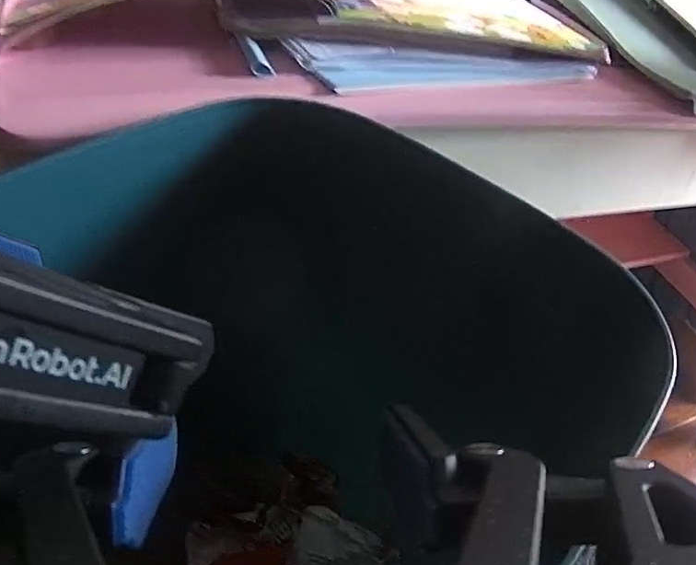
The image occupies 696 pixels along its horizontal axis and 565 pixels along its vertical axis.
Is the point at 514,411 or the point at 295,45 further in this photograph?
the point at 295,45

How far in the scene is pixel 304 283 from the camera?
1.123ft

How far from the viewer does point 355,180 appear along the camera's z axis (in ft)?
1.045

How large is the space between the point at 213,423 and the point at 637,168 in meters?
0.344

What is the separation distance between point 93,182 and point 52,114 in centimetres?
5.3

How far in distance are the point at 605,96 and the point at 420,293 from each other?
8.38 inches

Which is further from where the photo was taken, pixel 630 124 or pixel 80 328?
pixel 630 124

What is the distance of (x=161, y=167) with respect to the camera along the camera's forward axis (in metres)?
0.293

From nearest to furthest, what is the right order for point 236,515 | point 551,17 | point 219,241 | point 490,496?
point 490,496 → point 219,241 → point 236,515 → point 551,17

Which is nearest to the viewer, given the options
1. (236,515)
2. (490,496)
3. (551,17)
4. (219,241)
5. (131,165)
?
(490,496)

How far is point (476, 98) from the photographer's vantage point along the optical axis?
0.376m

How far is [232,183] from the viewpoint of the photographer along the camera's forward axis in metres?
0.323

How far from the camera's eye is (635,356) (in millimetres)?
244

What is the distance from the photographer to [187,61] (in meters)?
0.345

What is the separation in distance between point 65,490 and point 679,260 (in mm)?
1360

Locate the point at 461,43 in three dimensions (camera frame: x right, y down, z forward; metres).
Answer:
(0.071, -0.144, 0.399)

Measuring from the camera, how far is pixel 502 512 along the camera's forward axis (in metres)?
0.080

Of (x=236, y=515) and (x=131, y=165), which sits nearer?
(x=131, y=165)

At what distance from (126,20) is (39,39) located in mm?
56

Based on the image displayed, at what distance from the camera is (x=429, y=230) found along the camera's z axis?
1.016 feet

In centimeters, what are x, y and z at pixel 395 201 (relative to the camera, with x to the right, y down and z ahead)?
(2.2, -3.7, 31.4)

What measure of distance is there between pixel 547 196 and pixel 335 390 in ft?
0.657

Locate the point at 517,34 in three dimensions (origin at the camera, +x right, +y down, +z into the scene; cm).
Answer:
(11.1, -15.6, 41.0)
